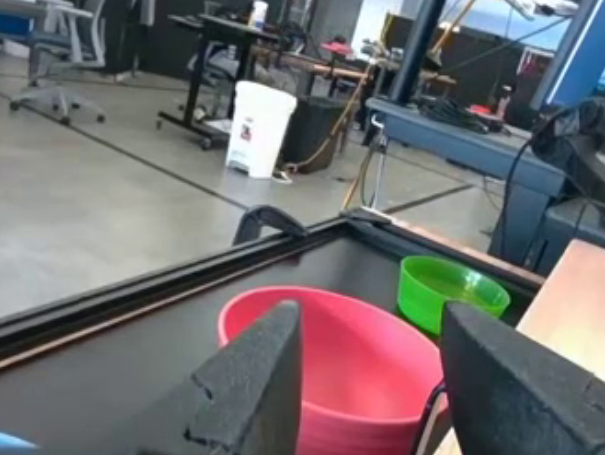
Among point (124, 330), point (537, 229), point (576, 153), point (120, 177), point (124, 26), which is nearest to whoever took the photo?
point (124, 330)

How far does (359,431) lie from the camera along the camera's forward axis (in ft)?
0.99

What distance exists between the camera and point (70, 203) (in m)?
2.92

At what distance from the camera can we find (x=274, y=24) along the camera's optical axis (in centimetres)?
462.5

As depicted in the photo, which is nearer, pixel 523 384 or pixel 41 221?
pixel 523 384

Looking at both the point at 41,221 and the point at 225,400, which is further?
the point at 41,221

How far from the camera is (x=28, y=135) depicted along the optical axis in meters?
3.76

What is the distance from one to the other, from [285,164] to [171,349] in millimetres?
3961

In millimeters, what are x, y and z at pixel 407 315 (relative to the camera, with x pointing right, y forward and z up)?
(110, 621, -92)

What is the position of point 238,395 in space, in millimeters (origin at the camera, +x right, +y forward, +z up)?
(-7, 70, -19)

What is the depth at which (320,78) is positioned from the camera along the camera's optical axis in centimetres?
478.7

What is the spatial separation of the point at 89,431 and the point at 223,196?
3.31 metres

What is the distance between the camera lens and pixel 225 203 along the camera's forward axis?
348.8 centimetres

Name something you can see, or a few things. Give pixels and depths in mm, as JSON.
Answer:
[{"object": "red bowl", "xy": [342, 373], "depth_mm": 427}]

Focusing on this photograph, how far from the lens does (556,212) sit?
103.8cm

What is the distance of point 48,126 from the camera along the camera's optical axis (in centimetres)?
403.9

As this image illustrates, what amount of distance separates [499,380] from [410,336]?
340 millimetres

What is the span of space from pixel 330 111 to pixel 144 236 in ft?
6.57
